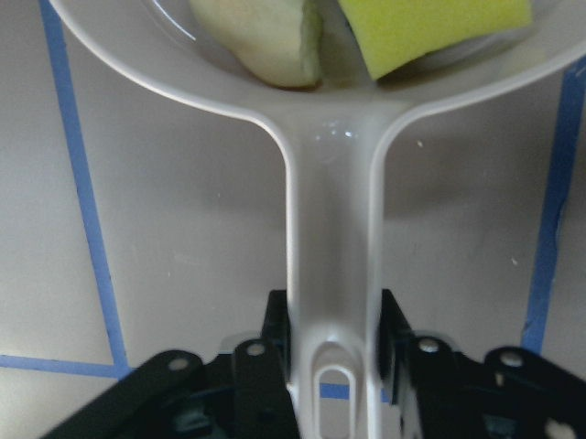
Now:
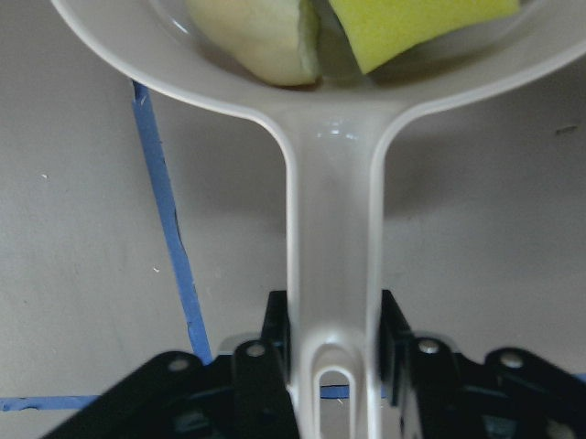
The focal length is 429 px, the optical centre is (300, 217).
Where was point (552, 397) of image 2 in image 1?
on the gripper
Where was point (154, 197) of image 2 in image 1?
[545, 180]
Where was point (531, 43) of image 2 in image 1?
out of view
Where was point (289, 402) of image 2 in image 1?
on the gripper
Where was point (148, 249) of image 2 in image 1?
[513, 238]
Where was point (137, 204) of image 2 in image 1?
[520, 186]
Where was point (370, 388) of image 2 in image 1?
moved
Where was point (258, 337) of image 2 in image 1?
on the gripper
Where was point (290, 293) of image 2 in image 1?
moved
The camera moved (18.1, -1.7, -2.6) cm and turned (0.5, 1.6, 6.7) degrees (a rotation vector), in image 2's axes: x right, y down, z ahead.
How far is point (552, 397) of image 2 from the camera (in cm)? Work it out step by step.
In image 1: it moves with the camera, so can't triangulate
Depth ≈ 8.9 cm
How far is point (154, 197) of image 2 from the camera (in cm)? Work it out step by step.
In image 1: (545, 180)
Lens distortion: small
Corrected for the turn = (545, 180) rotated by (-0.5, -1.6, -6.7) degrees = (524, 157)
Shift in x = 524 - 154 = 370 px
Pixels from centre = 524 - 300 = 224 px
Depth = (focal length × move right - pixels from centre × move ahead) / shift = (429 × 18.1 - 224 × (-2.6)) / 370 = (7764.9 - (-582.4)) / 370 = 8347.3 / 370 = 22.6 cm
